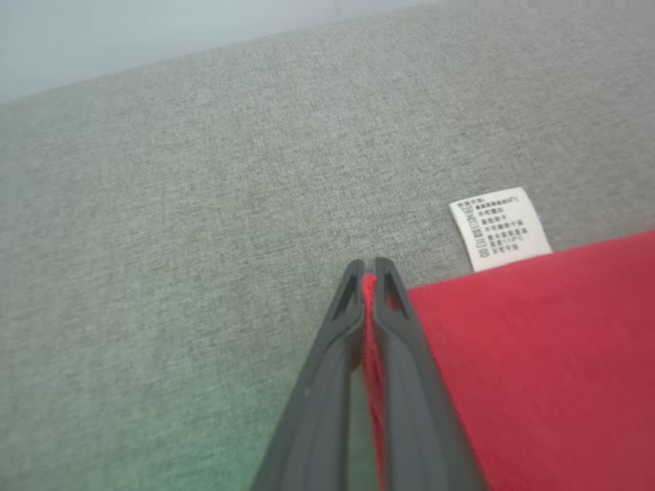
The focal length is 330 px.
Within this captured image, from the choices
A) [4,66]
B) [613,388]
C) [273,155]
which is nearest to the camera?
[613,388]

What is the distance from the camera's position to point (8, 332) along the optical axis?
0.106 metres

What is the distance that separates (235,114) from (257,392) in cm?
10.5

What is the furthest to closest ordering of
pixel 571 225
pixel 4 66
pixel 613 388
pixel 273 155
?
pixel 4 66 > pixel 273 155 > pixel 571 225 > pixel 613 388

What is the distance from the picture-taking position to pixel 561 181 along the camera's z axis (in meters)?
0.104

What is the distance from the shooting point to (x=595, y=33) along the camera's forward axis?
141 millimetres

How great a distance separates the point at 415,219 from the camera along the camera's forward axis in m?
0.104

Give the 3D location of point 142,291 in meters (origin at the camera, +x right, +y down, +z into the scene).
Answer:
(-0.056, 0.014, 0.105)

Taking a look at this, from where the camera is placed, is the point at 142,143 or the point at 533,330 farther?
the point at 142,143

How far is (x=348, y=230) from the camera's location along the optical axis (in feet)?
0.345

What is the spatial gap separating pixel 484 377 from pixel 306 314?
51 millimetres

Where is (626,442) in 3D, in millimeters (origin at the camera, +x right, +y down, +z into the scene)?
(73, 49, 69)

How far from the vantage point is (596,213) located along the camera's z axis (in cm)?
9.7

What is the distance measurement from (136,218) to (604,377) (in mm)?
149

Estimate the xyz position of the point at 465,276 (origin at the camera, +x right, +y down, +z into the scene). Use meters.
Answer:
(0.041, 0.009, 0.094)

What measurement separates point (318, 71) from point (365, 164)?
58 mm

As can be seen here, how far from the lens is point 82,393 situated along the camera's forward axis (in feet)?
0.309

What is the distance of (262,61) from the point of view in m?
0.156

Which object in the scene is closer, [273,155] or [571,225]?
[571,225]

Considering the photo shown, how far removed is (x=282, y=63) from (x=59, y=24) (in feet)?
0.819

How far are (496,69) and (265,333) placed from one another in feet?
0.456

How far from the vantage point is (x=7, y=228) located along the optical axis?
0.127m
